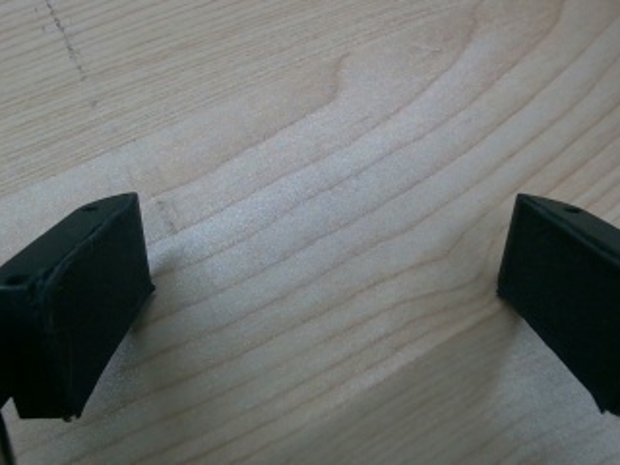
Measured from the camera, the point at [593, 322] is 71 mm away.
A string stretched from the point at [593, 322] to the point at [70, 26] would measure 158 mm.
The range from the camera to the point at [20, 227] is 106 mm.
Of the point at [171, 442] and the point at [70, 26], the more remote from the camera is the point at [70, 26].
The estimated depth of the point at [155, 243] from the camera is 107 mm.
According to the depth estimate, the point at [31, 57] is 125 mm from the camera.
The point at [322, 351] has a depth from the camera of 98 mm.
